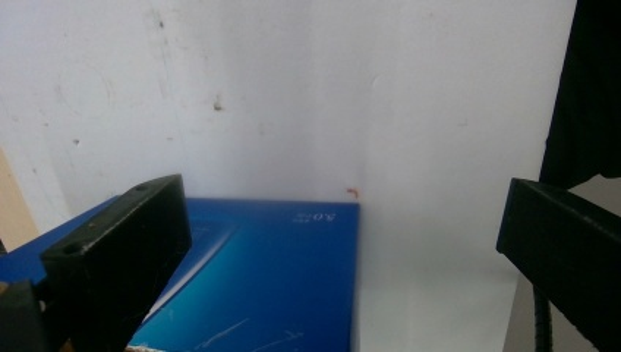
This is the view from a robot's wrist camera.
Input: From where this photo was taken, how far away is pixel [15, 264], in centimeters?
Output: I'd estimate 20.9 centimeters.
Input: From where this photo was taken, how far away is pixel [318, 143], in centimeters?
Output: I'd estimate 26.6 centimeters.
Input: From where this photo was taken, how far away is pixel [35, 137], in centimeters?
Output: I'd estimate 31.1 centimeters.
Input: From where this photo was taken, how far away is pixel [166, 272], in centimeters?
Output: I'd estimate 8.5 centimeters.
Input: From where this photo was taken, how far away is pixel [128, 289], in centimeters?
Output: I'd estimate 7.1 centimeters.
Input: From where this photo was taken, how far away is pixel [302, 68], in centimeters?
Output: I'd estimate 24.6 centimeters.
